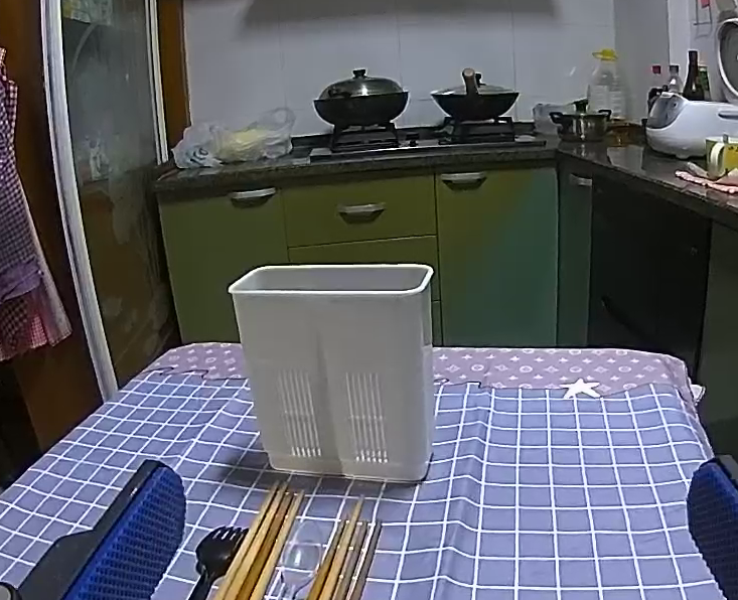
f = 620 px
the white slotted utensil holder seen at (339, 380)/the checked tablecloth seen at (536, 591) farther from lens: The white slotted utensil holder
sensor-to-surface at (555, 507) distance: 0.4 m
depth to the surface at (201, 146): 2.0 m
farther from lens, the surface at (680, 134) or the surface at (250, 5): The surface at (250, 5)
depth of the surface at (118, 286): 1.6 m
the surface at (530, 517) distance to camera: 0.4 m
